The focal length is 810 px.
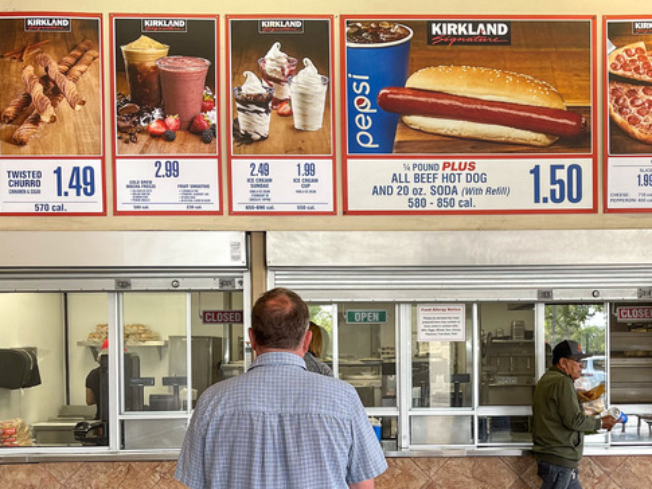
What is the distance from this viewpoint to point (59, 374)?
6.13 metres

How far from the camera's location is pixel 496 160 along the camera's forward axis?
6.02 metres

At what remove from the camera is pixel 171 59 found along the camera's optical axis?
601 centimetres

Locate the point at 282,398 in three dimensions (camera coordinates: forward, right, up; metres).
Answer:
(2.86, -0.15, -0.55)

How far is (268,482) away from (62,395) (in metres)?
3.78

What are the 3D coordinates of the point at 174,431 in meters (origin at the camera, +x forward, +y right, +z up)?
(6.05, -1.14, -1.40)

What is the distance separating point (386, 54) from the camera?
6032 mm

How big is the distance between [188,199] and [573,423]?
125 inches

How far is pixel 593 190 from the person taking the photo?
19.7 feet

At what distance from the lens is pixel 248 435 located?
112 inches

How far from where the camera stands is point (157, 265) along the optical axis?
5876mm

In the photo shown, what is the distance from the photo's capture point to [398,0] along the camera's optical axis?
238 inches

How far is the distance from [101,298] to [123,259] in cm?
41

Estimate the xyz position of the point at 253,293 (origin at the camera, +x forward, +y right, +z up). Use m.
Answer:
(6.00, -0.54, -0.36)

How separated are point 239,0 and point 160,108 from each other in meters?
1.00

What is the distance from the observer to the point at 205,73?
6.01 metres

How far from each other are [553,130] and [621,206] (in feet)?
2.51

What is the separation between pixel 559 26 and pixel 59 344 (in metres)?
4.46
